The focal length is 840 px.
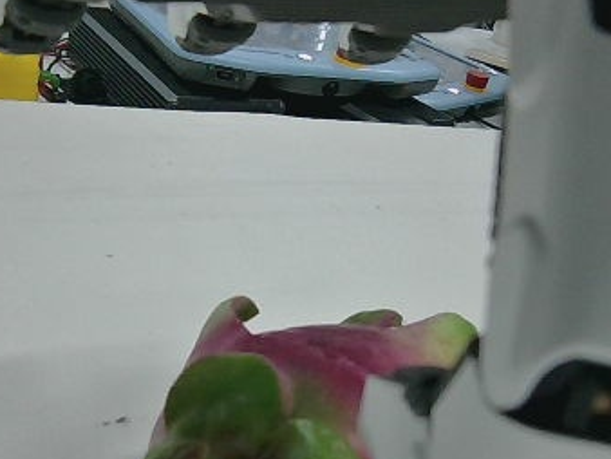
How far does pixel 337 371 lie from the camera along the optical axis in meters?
0.214

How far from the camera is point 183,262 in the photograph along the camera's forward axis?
443 millimetres

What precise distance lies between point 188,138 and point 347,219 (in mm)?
132

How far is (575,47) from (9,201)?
0.415 m

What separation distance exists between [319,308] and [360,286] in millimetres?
41

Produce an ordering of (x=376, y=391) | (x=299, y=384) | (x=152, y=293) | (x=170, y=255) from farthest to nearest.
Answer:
(x=170, y=255) > (x=152, y=293) > (x=299, y=384) > (x=376, y=391)

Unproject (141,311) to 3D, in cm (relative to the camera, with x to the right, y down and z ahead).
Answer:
(-7.8, 3.9, 39.5)

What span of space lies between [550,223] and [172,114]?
1.824 ft

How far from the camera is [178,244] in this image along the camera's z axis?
18.05 inches

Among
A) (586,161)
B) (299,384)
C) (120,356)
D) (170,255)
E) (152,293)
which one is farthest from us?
(170,255)

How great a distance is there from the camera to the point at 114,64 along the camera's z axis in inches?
30.59

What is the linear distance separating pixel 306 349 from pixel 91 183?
302 mm

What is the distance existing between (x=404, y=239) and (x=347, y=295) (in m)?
0.093

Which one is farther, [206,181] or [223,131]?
[223,131]

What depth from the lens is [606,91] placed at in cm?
7.7

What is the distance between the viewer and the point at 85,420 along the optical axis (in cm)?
32.4

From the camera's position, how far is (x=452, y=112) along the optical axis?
1.026 meters

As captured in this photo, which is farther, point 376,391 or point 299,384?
point 299,384

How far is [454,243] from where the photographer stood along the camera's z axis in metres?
0.551

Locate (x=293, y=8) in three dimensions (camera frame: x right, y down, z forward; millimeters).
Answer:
(-1, -27, 103)

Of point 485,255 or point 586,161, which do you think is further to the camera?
point 485,255

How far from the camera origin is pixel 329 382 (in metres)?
0.210

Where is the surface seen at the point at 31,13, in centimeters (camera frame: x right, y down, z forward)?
(-5.2, -4.1, 15.9)
